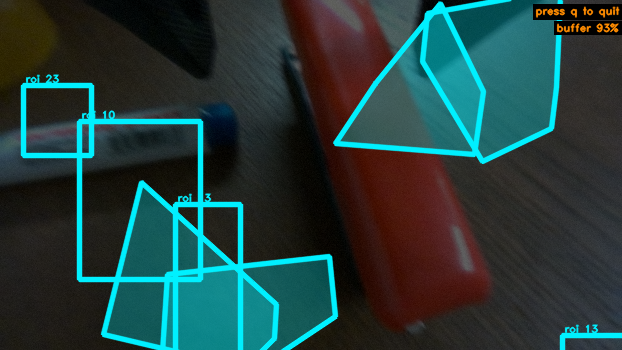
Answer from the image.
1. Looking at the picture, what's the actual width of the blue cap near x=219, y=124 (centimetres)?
About 1.0 centimeters.
